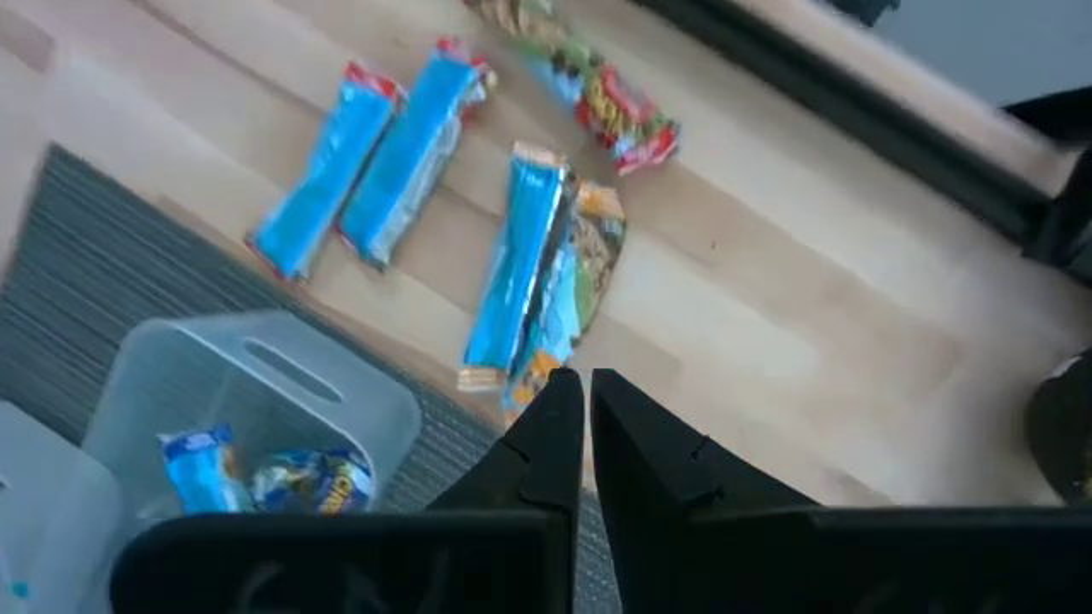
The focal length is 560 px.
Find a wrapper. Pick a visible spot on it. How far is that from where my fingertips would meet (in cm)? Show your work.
Where the fingertips would meet: at (597, 399), depth ~ 10.9 cm
Wrapper: at (285, 237), depth ~ 30.7 cm
Forward = object depth - fingertip depth = 30.7 - 10.9 = 19.8 cm
Right of the fingertips ~ -15.3 cm
Down from the fingertips ~ -5.5 cm
Total distance = sqrt(forward**2 + right**2 + down**2) = sqrt(19.8**2 + (-15.3)**2 + (-5.5)**2) = 25.6 cm
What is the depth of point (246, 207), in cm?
32.8
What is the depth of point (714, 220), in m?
0.287
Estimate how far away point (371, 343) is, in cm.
33.0
